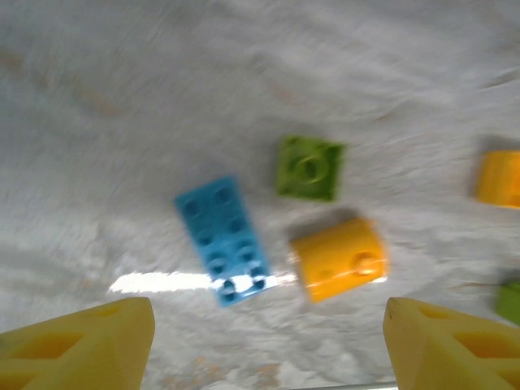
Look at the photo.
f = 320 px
### Which is horizontally closer to the image's left edge, the square green brick at 309,167 or the long blue brick at 223,240?
The long blue brick.

### To slide the long blue brick at 223,240 away from the square green brick at 309,167, which way do I push it, right or left, from the camera's view?
Left.

